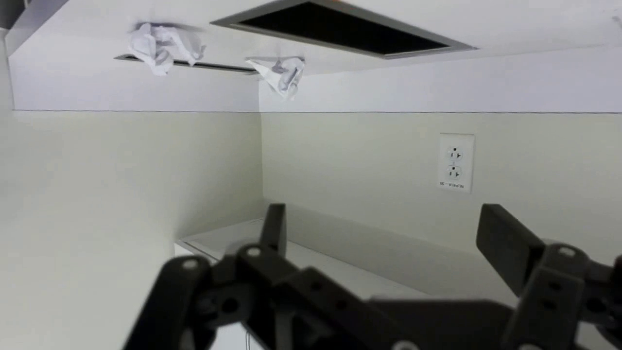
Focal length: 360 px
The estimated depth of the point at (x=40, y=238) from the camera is 30in.
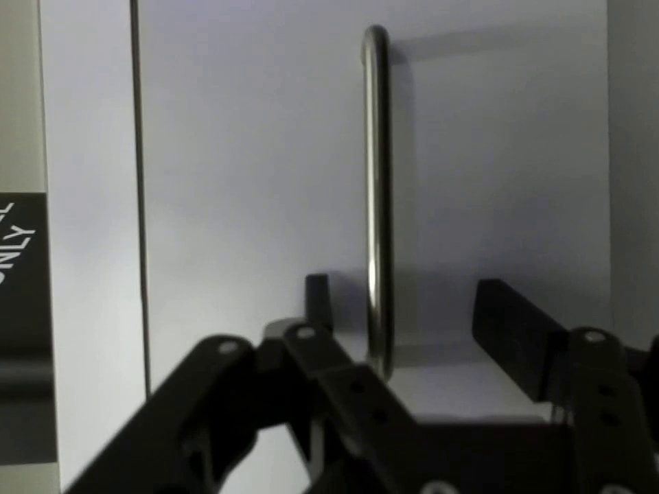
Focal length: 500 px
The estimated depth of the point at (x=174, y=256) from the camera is 7in.
